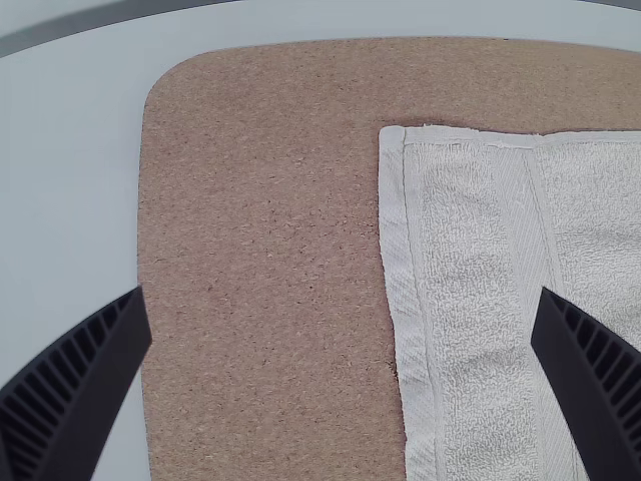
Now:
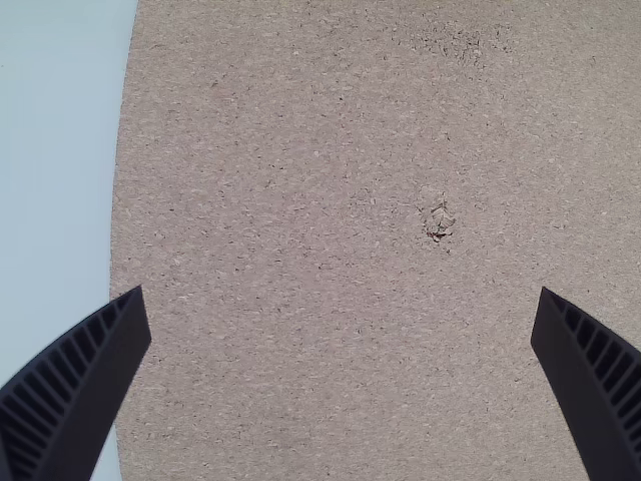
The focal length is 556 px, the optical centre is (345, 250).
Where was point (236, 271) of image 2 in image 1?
[249, 432]
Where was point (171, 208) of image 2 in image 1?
[190, 389]
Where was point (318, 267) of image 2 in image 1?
[314, 421]
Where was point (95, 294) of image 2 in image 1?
[137, 460]
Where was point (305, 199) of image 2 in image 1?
[295, 370]
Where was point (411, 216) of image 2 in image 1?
[382, 370]
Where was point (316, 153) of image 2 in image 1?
[298, 333]
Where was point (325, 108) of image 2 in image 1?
[299, 297]
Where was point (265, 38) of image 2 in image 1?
[244, 246]
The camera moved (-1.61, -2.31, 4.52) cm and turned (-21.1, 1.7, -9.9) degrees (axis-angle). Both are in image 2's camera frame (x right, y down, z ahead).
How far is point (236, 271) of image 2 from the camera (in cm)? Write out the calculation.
Match in image 1: (249, 432)
Lens distortion: too large to triangulate
Depth ~ 19.3 cm
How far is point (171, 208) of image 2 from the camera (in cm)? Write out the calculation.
Match in image 1: (190, 389)
Lens distortion: too large to triangulate
Depth ~ 19.0 cm
